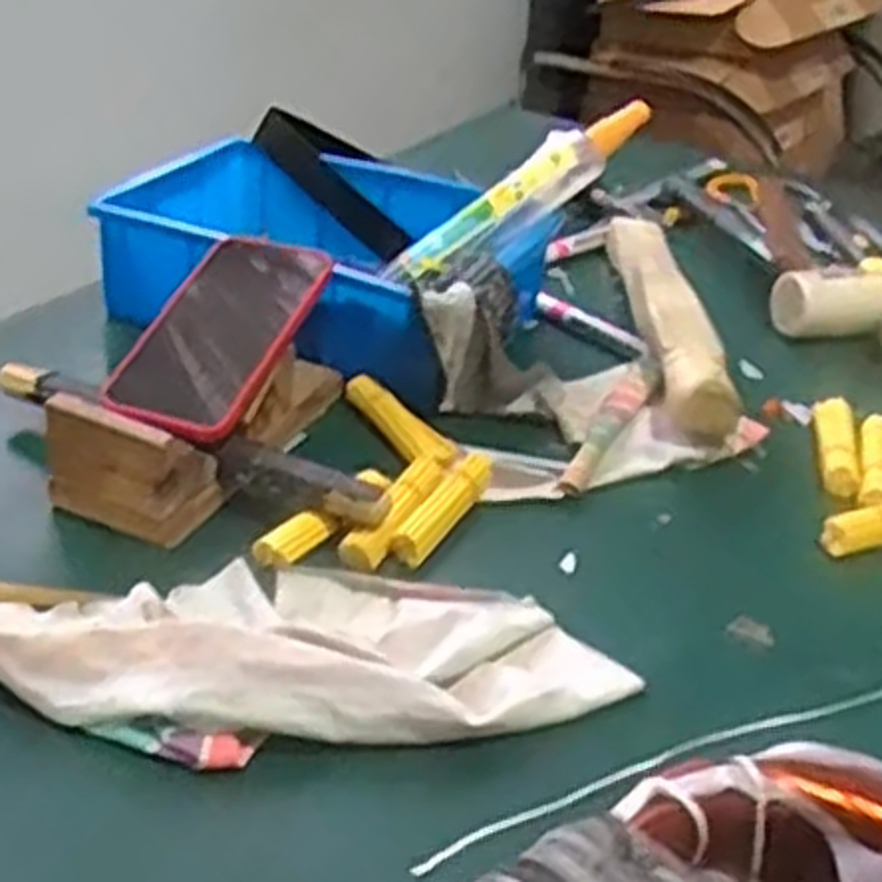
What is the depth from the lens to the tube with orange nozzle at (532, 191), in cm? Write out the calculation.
Edge pixels: (411, 283), (642, 100)
Actual span parallel to the image plane ≈ 20.8 cm
Span in pixels = √((642 − 411)² + (283 − 100)²) = 295 px
Focal length ≈ 1260 px
Distance = focal length × actual span / span in pixels = 1260 × 20.8 / 295 = 88.8 cm
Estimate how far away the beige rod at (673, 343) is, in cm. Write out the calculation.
Edge pixels: (637, 220), (716, 441)
Actual span parallel to the image plane ≈ 16.4 cm
Span in pixels = √((716 − 637)² + (441 − 220)²) = 235 px
Distance = focal length × actual span / span in pixels = 1260 × 16.4 / 235 = 87.9 cm
